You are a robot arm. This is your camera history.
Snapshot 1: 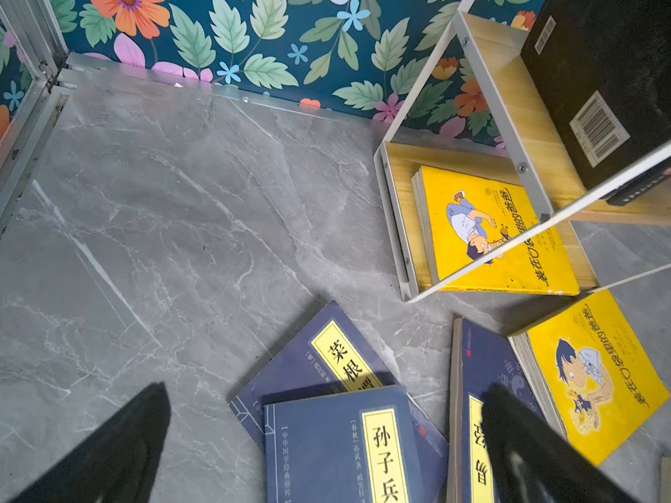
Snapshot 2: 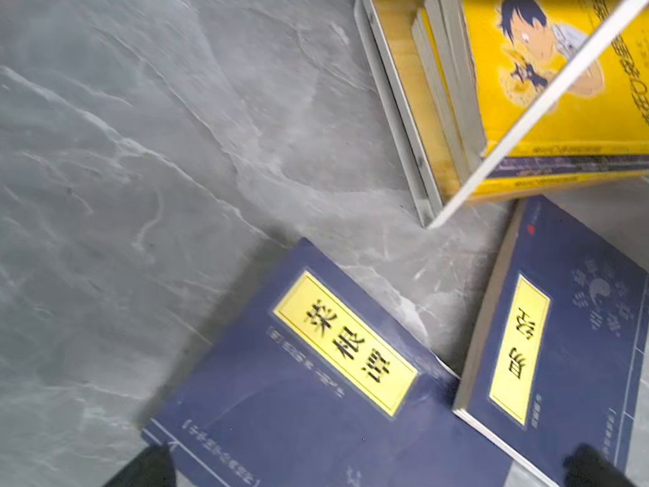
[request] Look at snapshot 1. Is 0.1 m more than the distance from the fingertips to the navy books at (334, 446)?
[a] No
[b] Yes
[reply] a
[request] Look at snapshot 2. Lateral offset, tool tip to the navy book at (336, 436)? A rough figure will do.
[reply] left: 0.02 m
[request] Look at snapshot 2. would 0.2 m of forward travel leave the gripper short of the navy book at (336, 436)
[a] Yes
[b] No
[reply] b
